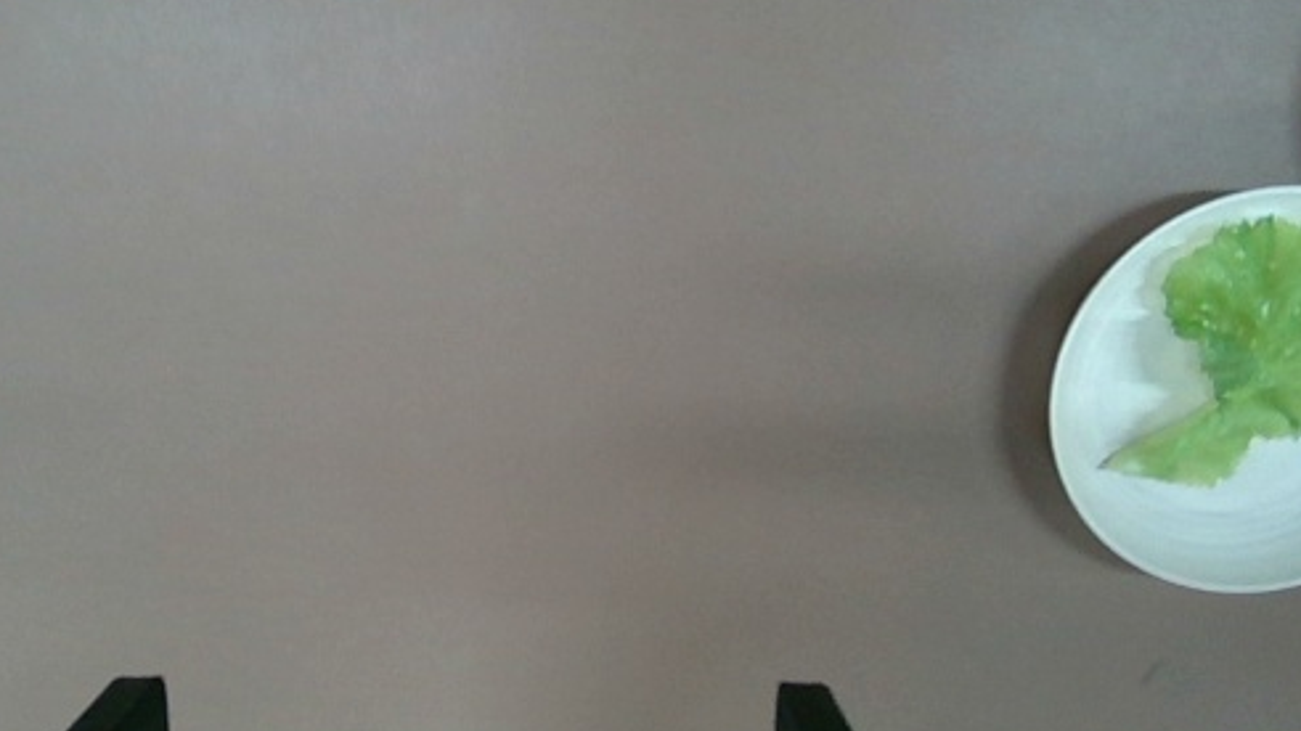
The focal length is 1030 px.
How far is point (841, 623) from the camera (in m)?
0.620
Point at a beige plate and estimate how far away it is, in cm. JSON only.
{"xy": [1164, 499], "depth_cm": 58.2}
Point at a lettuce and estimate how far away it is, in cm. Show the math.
Location: (1265, 345)
Edges: (1227, 478), (1298, 220)
Size in the image = sqrt((1298 - 1227)**2 + (478 - 220)**2) = 268 px
Physical size ~ 14.5 cm
Depth = focal length * physical size / size in the image = 1030 * 14.5 / 268 = 55.7 cm
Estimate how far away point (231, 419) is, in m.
0.617
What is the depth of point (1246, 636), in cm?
60.6
